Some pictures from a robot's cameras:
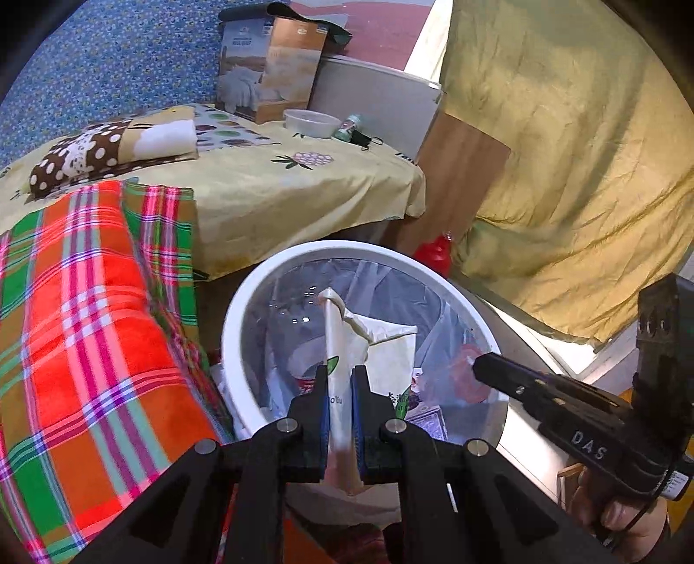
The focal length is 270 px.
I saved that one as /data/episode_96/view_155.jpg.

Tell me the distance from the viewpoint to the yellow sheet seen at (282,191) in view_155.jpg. 52 centimetres
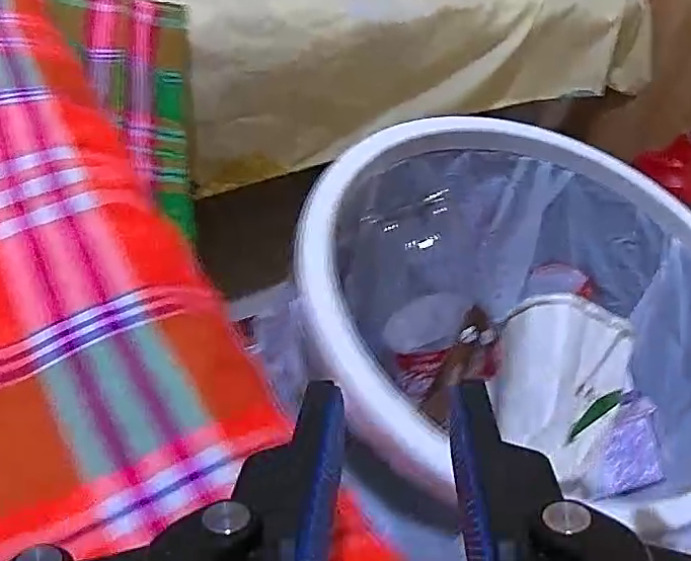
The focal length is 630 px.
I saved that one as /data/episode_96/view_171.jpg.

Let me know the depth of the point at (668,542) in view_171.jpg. 19 centimetres
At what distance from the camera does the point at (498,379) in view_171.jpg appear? 26 centimetres
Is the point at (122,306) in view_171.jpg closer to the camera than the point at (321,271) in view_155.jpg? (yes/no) yes
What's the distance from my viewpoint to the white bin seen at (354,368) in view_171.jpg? 21 centimetres
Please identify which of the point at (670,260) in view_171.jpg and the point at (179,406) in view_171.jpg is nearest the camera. the point at (179,406) in view_171.jpg
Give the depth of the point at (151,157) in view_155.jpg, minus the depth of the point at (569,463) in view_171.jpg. 18 centimetres
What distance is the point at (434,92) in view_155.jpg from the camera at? 68 centimetres
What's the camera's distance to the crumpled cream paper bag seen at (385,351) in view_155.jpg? 14 centimetres
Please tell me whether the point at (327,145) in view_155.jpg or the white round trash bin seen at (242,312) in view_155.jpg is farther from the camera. the point at (327,145) in view_155.jpg
